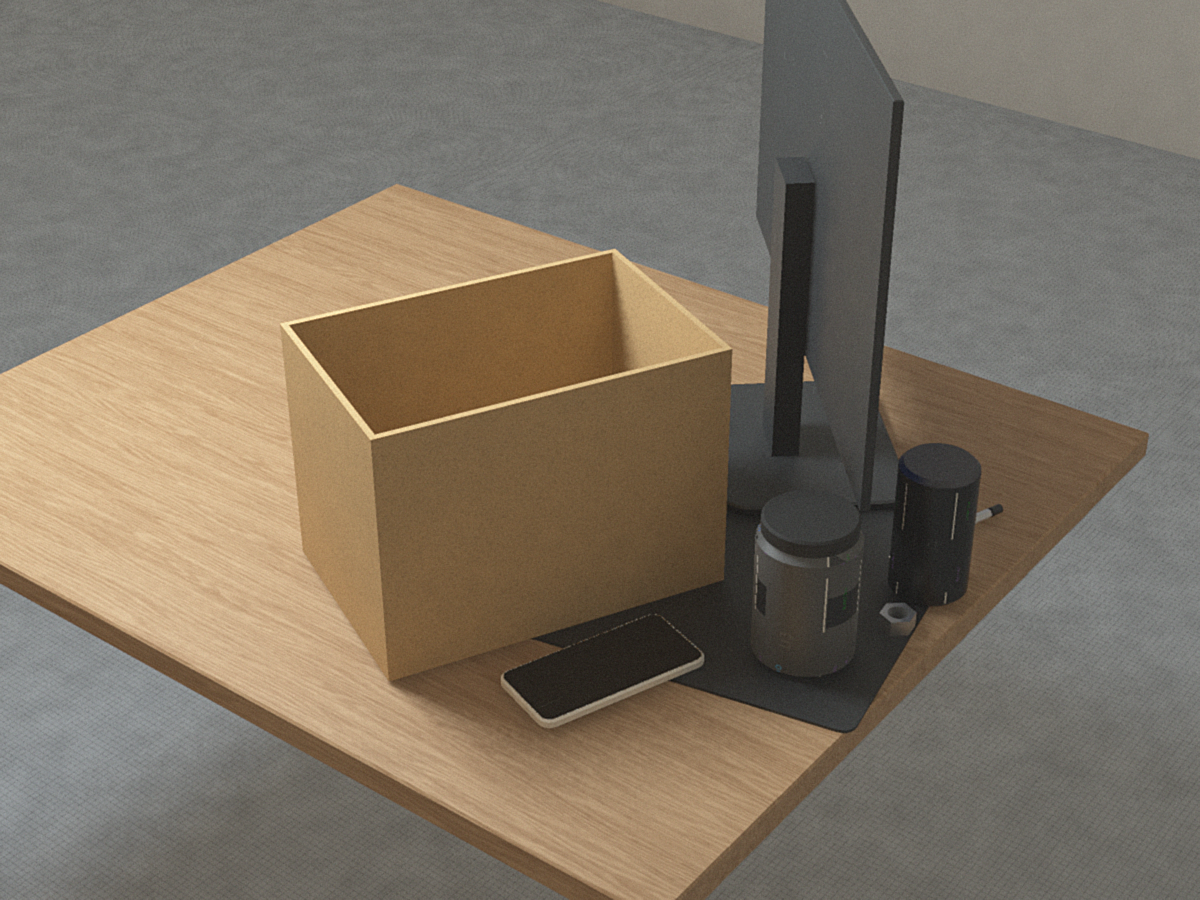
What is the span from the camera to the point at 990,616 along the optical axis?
2.801m

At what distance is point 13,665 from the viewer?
2.709 metres

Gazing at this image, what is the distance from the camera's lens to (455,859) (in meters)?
2.379

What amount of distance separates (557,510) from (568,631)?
115 millimetres

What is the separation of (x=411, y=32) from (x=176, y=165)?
3.111 ft

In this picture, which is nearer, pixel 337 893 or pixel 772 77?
pixel 772 77

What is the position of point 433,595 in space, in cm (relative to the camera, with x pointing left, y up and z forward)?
(12.8, -11.2, 148.8)

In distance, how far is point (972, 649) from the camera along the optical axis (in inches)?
107.67

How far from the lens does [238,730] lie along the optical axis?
8.493 ft

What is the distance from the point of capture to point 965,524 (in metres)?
1.551

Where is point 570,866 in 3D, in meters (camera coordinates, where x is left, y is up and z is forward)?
(0.020, -0.287, 1.339)

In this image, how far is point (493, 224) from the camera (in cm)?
222.6

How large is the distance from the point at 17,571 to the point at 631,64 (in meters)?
3.293

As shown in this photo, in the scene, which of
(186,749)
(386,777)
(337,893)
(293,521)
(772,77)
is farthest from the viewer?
(186,749)

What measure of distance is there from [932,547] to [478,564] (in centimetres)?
36.5

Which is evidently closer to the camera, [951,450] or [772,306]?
[951,450]

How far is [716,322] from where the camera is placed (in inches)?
79.54
